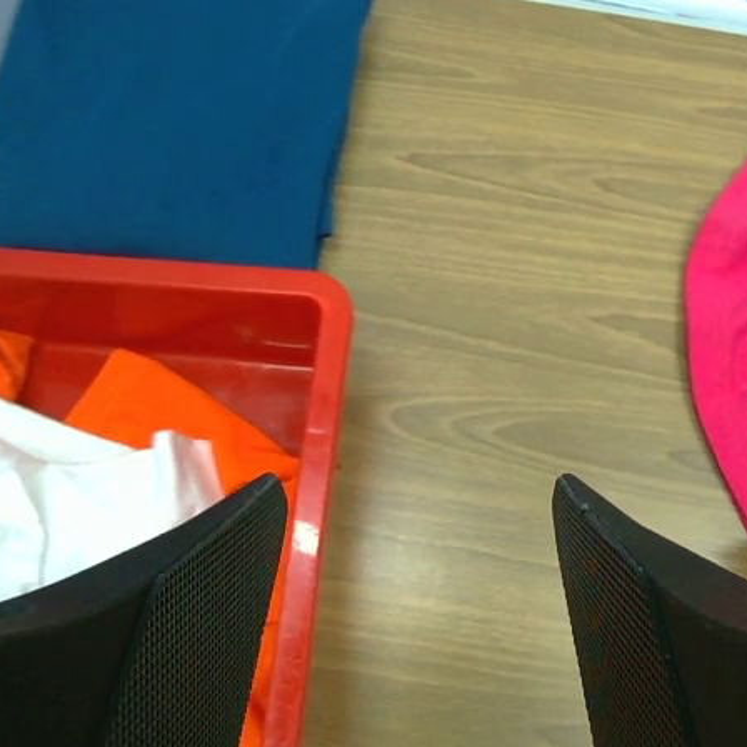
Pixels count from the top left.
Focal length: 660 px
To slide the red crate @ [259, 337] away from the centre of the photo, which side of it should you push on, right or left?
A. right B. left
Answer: A
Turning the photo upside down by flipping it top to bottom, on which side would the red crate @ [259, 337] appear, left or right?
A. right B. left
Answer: B
